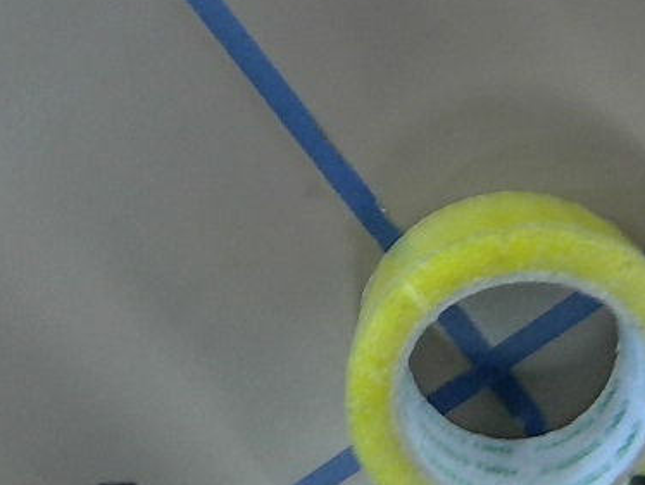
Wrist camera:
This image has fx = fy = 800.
Q1. I'd like the distance from the camera to point (338, 278). I need it in cm.
A1. 32.1

Q2. From the camera, how far is point (261, 121) (cm)?
A2. 30.7

Q3. Depth to point (235, 173), please. I need it in cm.
A3. 31.4

Q4. What depth would a depth sensor at the camera report for point (16, 142) (cm)?
A4. 32.0

Q5. Need depth of point (628, 384) from the camera. I need it in cm.
A5. 29.5

Q6. depth from camera for point (92, 237)
I need it in cm.
A6. 32.7

